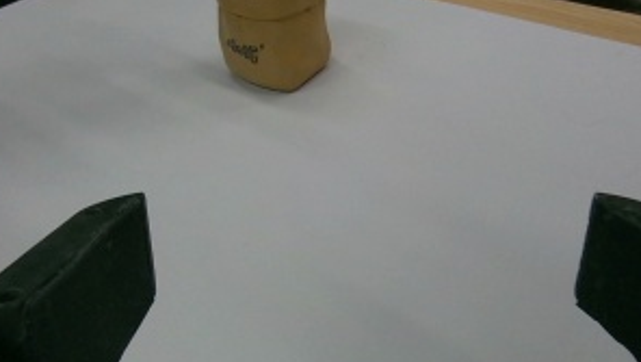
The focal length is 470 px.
Q: Report the depth value at the holder at pixel (271, 24). Report lengths in m.
A: 0.315 m
Q: Report the depth value at point (566, 100). Report lengths in m.
A: 0.315 m
Q: Report the depth value at point (165, 220). Report lengths in m.
A: 0.271 m
Q: Report the depth value at point (107, 185). Report lengths in m.
A: 0.297 m
